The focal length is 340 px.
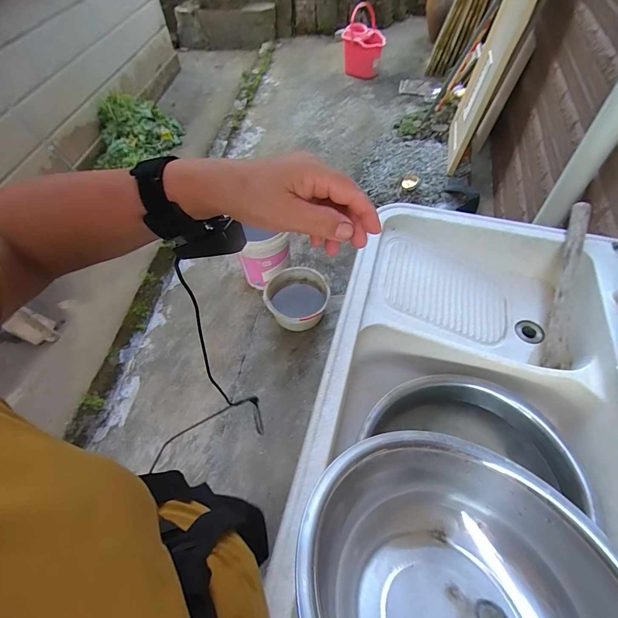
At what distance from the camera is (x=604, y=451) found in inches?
24.04

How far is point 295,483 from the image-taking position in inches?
20.36

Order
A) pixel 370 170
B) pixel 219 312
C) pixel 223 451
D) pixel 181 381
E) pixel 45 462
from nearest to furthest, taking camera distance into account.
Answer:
pixel 45 462 < pixel 223 451 < pixel 181 381 < pixel 219 312 < pixel 370 170

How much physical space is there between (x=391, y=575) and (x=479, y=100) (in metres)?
2.405

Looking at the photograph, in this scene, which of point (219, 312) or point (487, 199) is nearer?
point (219, 312)

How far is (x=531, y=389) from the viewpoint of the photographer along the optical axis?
2.425ft

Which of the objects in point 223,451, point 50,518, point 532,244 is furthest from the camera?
point 223,451

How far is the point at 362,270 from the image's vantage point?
0.766 metres

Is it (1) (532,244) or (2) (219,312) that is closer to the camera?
(1) (532,244)

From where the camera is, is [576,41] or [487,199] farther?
[487,199]

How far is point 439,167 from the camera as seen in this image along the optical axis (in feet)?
7.576

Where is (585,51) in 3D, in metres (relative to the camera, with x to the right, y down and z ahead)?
(1.023, -0.950, 1.298)

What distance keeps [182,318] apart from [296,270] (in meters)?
0.664

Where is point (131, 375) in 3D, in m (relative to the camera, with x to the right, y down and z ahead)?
(-0.838, 0.317, 1.599)

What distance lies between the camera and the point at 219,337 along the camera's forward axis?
169.8 cm

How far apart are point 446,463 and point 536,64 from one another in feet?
7.810

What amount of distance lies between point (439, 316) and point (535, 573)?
51.1 cm

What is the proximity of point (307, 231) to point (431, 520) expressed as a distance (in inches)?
17.01

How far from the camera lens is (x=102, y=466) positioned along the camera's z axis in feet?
0.808

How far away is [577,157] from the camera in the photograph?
1004 mm

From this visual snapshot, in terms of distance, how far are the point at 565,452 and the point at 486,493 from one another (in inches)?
12.82

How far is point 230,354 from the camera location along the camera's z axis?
1.625 m

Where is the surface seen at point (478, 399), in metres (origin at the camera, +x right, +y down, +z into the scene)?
(0.351, 0.189, 0.703)
